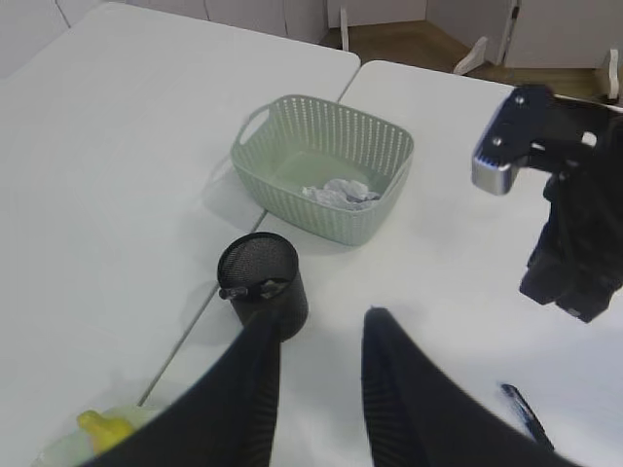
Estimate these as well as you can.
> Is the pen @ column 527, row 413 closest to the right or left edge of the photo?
right
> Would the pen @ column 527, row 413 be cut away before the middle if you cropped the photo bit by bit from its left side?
no
